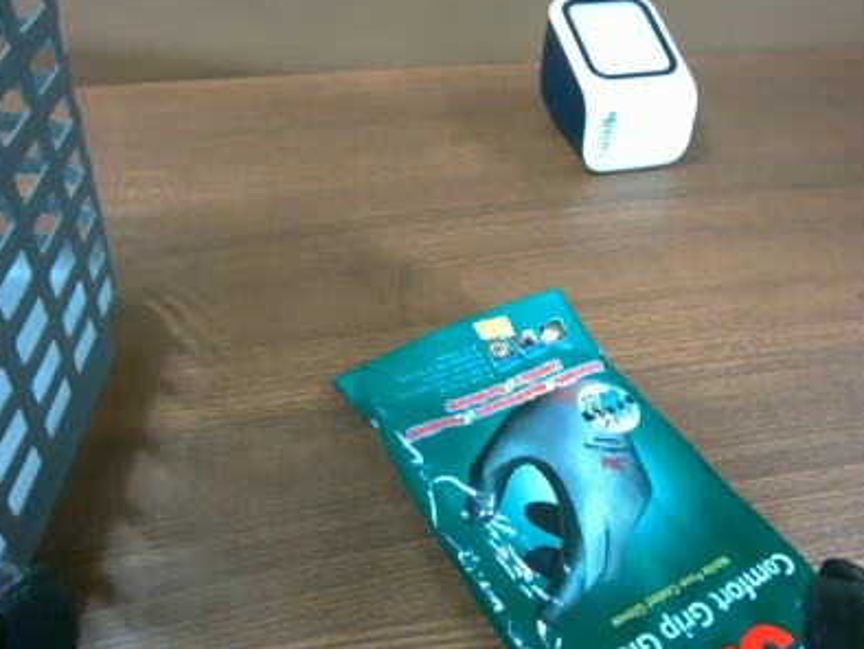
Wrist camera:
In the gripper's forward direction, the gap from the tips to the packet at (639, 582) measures 14.7 cm.
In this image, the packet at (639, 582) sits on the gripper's right.
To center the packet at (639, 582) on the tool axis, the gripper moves 8.0 cm to the right and 13.9 cm down.
